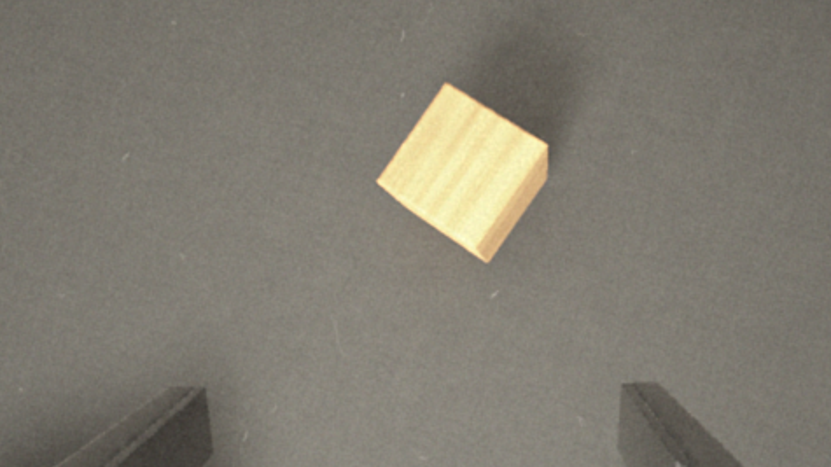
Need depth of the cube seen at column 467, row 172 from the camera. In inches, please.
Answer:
Approximately 8.2 inches.
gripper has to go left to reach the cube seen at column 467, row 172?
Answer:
No
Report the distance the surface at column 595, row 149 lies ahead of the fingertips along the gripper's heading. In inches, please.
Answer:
Roughly 6.3 inches.
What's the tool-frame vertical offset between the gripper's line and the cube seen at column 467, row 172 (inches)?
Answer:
Moving 1.8 inches up aligns it.
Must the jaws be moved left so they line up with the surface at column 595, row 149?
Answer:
No
